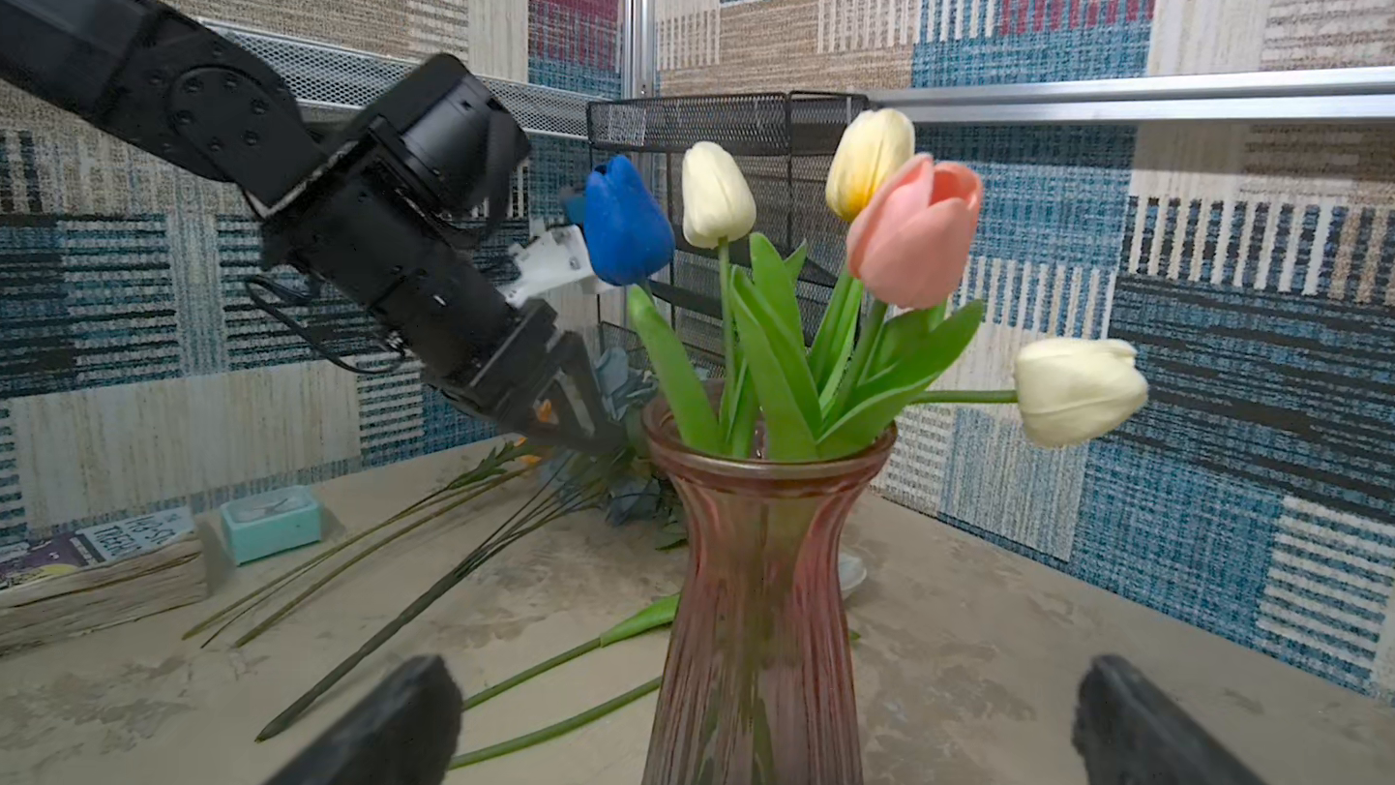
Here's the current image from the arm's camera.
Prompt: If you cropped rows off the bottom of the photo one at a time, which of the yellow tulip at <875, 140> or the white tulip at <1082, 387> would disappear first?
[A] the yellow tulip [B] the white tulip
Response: B

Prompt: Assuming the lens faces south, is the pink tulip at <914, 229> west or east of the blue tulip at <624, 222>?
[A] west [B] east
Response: A

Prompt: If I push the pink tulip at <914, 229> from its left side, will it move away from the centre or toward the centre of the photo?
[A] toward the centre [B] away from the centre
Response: B

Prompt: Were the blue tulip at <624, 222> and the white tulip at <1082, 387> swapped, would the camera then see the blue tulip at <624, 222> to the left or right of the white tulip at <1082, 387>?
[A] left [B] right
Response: B

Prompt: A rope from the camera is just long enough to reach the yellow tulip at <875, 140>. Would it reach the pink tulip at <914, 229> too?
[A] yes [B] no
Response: A

